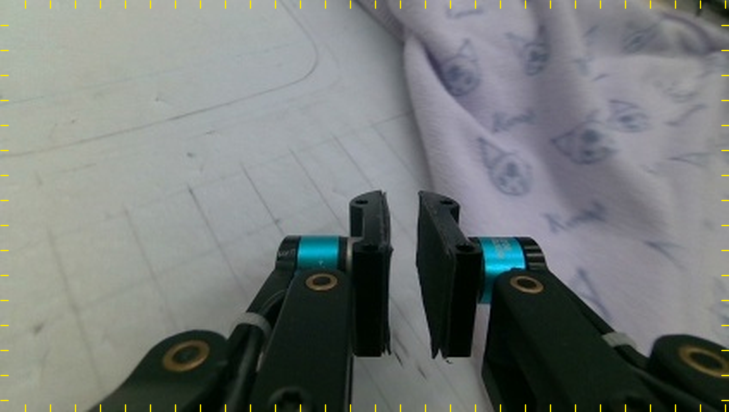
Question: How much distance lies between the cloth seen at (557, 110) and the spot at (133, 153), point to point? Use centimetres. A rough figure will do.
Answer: Best guess: 18 cm.

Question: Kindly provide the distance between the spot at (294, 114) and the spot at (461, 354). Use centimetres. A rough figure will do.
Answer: I get 11 cm.

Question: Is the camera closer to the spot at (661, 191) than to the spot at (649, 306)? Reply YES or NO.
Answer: NO.

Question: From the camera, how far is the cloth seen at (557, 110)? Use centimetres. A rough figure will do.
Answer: 17 cm or so.

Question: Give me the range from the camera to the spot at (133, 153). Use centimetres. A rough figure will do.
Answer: About 13 cm.

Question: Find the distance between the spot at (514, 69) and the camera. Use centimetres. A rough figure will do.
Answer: Estimated at 18 cm.

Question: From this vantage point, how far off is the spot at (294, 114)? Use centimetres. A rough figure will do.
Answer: Maybe 16 cm.

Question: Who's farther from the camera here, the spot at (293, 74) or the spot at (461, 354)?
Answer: The spot at (293, 74).

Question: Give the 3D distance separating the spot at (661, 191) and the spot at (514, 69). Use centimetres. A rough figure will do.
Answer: Close to 8 cm.

